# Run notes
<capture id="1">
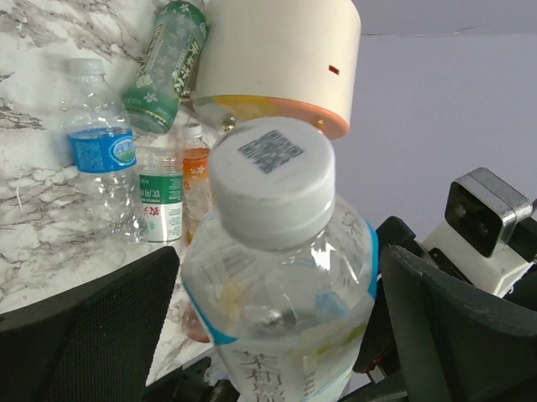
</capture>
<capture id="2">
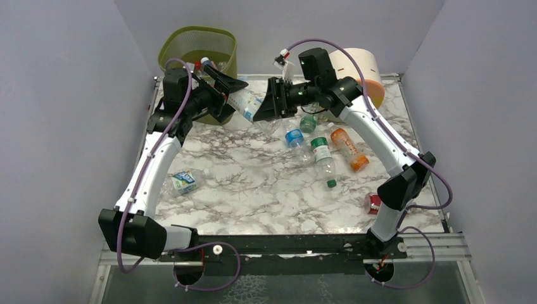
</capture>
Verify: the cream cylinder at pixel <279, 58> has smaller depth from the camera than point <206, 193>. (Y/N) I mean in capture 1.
Y.

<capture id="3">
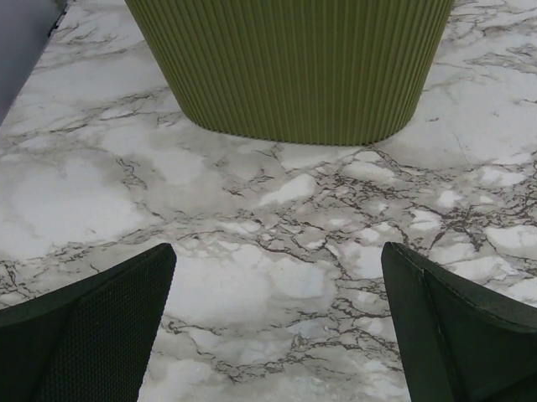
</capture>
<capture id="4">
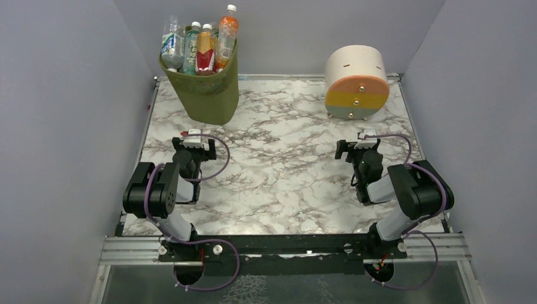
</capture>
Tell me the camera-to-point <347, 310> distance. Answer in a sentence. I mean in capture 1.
Looking through the camera, point <347, 310> is about 4.0 in away.

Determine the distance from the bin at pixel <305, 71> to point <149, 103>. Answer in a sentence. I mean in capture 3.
distance from the bin at pixel <305, 71> to point <149, 103> is roughly 6.4 in

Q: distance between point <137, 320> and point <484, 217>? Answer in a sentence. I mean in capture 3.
The actual distance between point <137, 320> and point <484, 217> is close to 8.0 in.

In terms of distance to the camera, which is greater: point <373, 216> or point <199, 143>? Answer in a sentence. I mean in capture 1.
Of point <373, 216> and point <199, 143>, the more remote from the camera is point <373, 216>.

